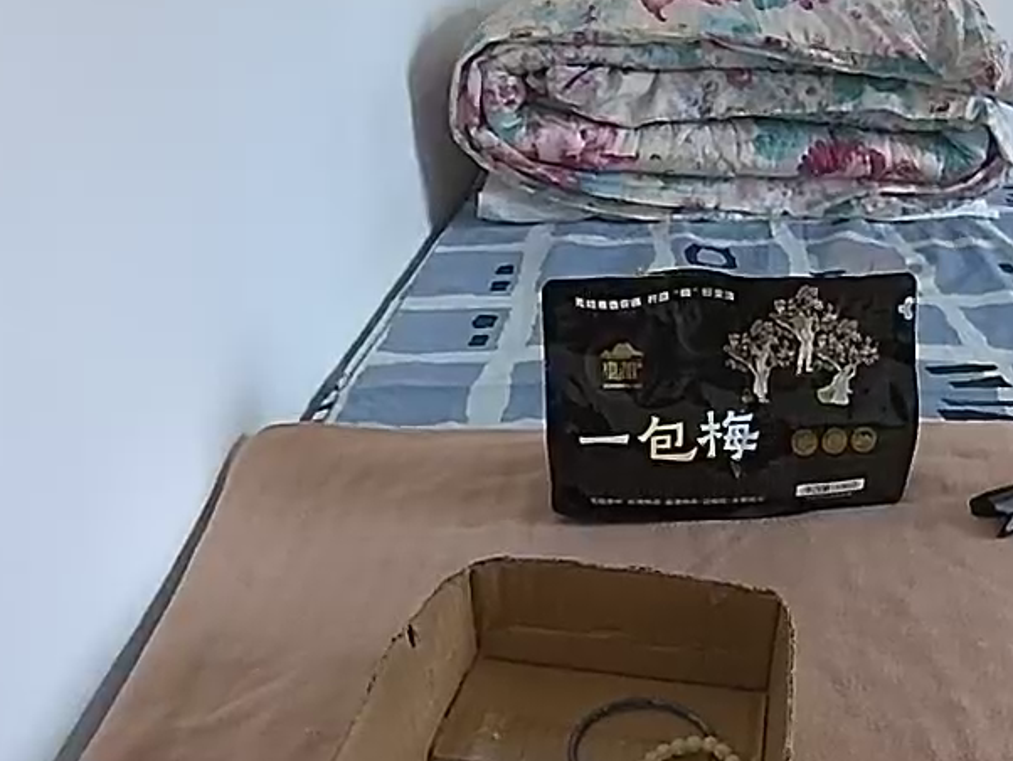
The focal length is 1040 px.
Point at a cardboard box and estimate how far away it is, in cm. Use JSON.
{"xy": [480, 692], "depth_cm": 52.1}
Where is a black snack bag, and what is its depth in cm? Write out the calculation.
Location: (695, 396)
Endpoints: (547, 396), (915, 389)
Size in the image = √((915 − 547)² + (396 − 389)²) = 368 px
True size ≈ 23.4 cm
Depth = focal length × true size / size in the image = 1040 × 23.4 / 368 = 66.1 cm
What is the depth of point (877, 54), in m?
1.123
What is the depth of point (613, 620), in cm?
52.0
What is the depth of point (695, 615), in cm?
50.6
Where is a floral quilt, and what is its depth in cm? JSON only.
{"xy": [648, 85], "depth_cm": 120.4}
